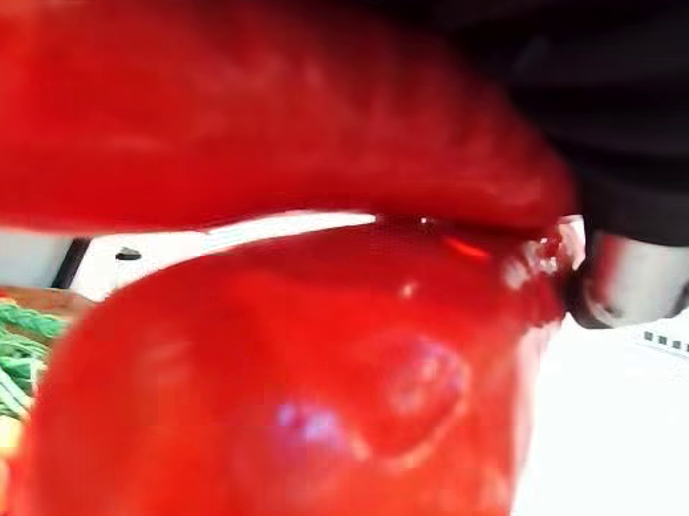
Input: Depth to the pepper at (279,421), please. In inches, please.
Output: Close to 2.2 inches.
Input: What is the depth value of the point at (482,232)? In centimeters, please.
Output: It's roughly 7.7 centimeters from the lens.
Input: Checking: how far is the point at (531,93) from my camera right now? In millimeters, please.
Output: Looks like 58 millimeters.
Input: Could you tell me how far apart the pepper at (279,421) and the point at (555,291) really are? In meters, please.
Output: It comes to 0.066 meters.
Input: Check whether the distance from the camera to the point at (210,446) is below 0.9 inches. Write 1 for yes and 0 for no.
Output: 0
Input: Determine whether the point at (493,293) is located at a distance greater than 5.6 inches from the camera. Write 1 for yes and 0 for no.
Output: 0
